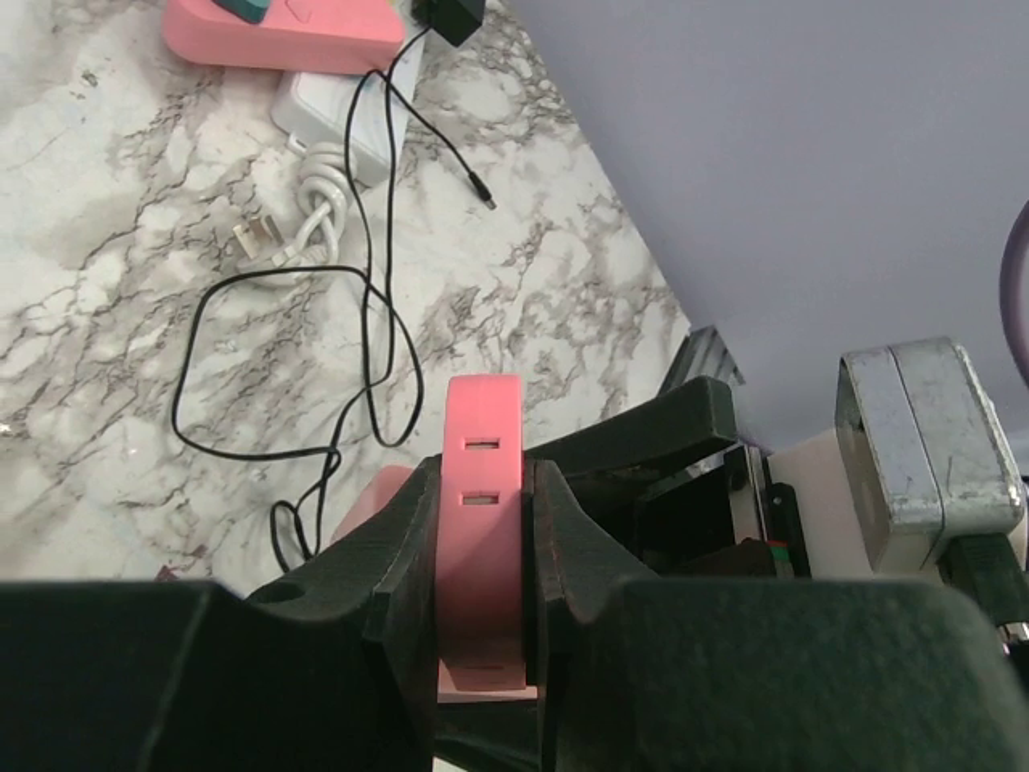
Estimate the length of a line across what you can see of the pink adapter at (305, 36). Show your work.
Physical size ≈ 13.4 cm
Opposite edges: (164, 36), (404, 36)
Apparent size = 404 - 164 = 240 px
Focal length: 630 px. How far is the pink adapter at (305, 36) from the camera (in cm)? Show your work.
Depth = focal length × physical size / apparent size = 630 × 13.4 / 240 = 35.2 cm
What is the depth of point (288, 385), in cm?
34.6
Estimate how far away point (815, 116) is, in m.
0.608
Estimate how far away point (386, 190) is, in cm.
44.1
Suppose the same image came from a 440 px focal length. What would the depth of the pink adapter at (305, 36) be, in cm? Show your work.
Depth = focal length × physical size / apparent size = 440 × 13.4 / 240 = 24.6 cm
